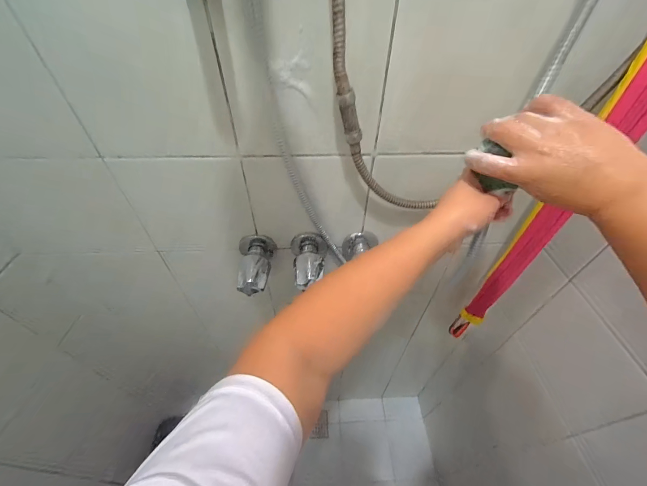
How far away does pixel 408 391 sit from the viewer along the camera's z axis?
1252mm

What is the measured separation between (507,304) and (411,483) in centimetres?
93.6

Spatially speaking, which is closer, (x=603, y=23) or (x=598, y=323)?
(x=603, y=23)

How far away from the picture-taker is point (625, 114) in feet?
1.082

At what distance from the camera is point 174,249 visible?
0.598m

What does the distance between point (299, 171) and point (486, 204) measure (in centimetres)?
25.3

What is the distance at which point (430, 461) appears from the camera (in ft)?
3.700

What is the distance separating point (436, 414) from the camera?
3.632 feet

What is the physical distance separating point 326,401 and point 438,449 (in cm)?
47.5

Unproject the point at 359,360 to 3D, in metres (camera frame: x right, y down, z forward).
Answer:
(0.164, 0.541, 1.281)

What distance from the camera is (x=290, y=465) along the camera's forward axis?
20.1cm

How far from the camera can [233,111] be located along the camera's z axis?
36.3 cm

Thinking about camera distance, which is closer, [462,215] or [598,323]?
[462,215]

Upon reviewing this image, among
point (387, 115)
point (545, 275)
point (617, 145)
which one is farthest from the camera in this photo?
point (545, 275)

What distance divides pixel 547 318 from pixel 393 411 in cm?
90.5

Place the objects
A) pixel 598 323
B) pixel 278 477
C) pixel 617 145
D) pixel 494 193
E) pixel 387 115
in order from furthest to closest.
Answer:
pixel 598 323 > pixel 387 115 > pixel 494 193 > pixel 617 145 > pixel 278 477

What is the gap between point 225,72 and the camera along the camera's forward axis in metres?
0.332

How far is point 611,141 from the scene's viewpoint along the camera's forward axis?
0.238m

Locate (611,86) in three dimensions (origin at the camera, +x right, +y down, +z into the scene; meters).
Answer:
(0.337, -0.183, 0.325)

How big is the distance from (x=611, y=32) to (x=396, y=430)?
1379mm

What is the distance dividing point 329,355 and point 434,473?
124.6cm

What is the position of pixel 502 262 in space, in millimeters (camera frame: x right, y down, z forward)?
(350, 38, 544)

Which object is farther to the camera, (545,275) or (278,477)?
(545,275)
